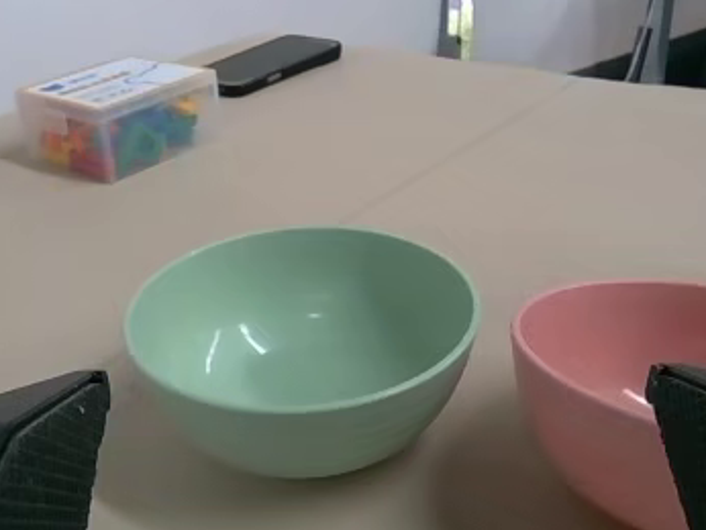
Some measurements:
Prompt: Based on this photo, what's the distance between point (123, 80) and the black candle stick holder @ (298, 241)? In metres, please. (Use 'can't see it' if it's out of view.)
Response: can't see it

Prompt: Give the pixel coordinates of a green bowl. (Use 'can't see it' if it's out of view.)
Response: (300, 343)

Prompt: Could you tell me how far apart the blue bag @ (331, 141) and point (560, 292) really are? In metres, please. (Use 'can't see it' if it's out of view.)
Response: can't see it

